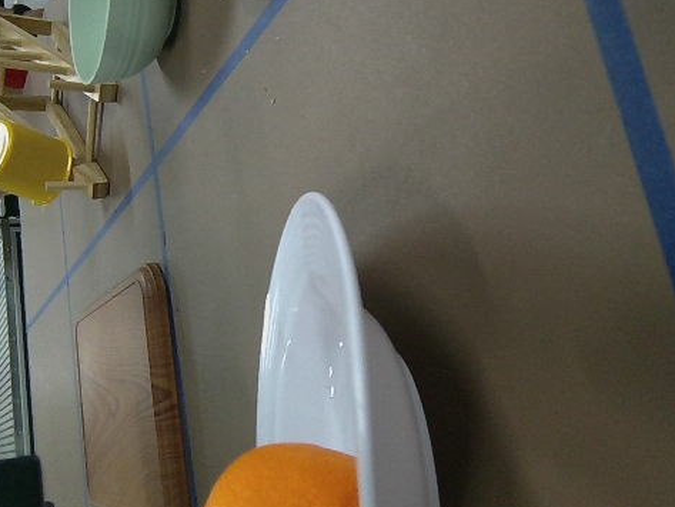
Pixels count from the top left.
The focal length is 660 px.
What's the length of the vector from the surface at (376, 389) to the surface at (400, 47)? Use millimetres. about 144 mm
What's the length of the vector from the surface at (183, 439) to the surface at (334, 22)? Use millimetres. about 330 mm
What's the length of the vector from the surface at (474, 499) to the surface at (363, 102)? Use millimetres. about 161 mm
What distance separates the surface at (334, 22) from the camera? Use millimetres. about 296 mm
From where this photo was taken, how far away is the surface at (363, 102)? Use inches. about 11.1 in
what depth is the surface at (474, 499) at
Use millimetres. about 233 mm
